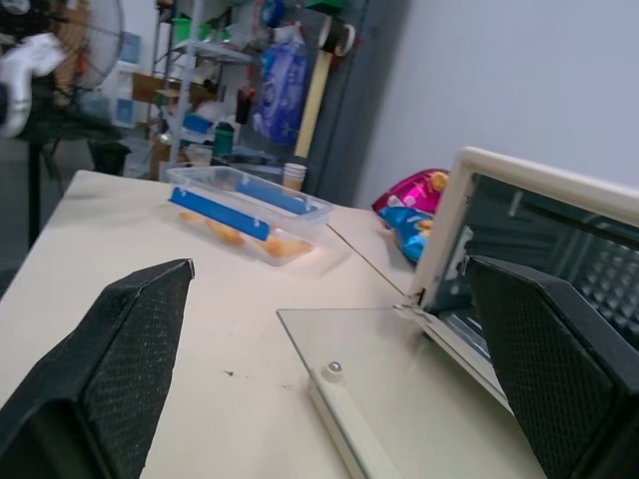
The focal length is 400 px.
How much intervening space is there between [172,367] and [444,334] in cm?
32.4

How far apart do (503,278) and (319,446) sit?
0.703 ft

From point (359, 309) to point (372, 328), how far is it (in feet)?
0.133

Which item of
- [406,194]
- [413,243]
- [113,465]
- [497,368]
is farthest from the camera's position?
[406,194]

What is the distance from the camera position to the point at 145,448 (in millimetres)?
72

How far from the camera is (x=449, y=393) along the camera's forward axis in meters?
0.325

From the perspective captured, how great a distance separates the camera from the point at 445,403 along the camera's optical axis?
0.314 m

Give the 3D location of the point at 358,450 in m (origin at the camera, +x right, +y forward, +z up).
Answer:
(0.028, 0.242, -0.132)

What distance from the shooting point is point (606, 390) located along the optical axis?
0.057 m

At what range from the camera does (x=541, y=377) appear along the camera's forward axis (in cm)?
7.0

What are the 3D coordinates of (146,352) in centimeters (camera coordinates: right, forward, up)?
(-3.1, 7.3, -2.2)

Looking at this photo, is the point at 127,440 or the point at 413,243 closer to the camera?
the point at 127,440

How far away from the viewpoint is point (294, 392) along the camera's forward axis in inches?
11.68

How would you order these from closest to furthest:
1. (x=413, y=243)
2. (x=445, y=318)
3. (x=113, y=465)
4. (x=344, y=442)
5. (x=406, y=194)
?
(x=113, y=465)
(x=344, y=442)
(x=445, y=318)
(x=413, y=243)
(x=406, y=194)

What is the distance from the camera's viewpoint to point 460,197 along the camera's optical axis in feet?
1.188

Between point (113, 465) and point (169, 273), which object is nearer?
point (113, 465)

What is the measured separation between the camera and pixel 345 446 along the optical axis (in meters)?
0.247

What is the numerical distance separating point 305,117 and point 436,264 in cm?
89.4

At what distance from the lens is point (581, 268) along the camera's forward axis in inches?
16.59

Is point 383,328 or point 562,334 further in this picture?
point 383,328

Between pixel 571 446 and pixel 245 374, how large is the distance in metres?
0.271

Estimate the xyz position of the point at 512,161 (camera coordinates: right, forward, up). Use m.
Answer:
(0.157, 0.310, 0.060)

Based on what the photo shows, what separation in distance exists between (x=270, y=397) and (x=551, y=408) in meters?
0.247
